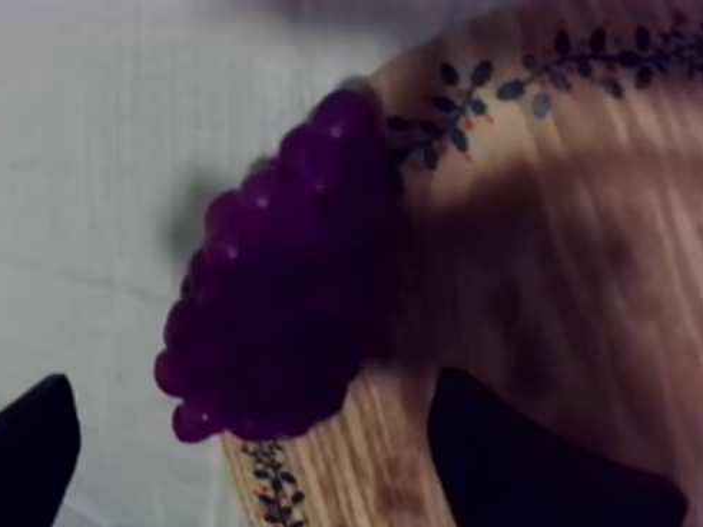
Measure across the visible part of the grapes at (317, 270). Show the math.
Real size ≈ 6.1 cm
Edges: (195, 254), (393, 280)
Apparent size = √((393 − 195)² + (280 − 254)²) = 200 px
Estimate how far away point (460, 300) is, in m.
0.18
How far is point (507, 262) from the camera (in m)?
0.16
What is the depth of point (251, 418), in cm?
16.5
